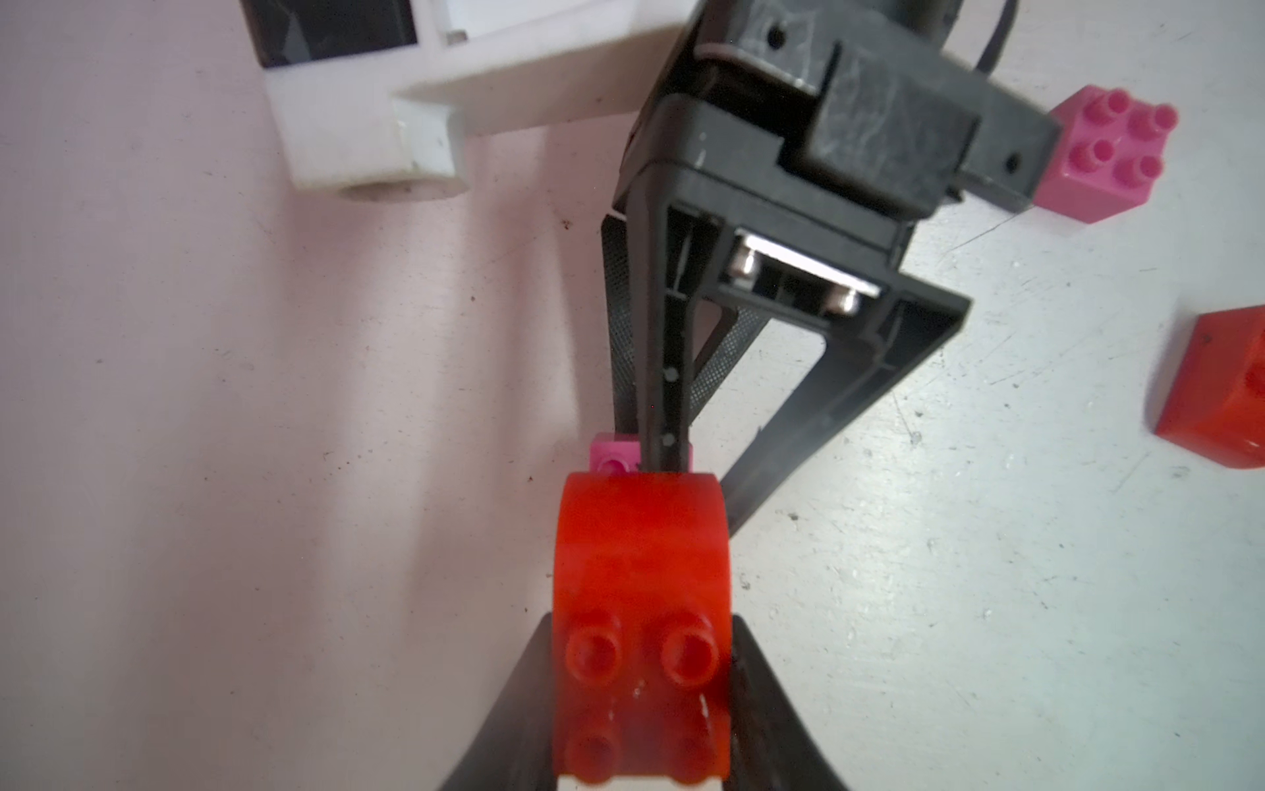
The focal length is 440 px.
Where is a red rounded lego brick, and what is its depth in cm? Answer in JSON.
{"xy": [643, 619], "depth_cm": 7.4}
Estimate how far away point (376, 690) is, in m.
0.17
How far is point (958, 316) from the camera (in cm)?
8.6
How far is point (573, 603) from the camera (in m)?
0.07
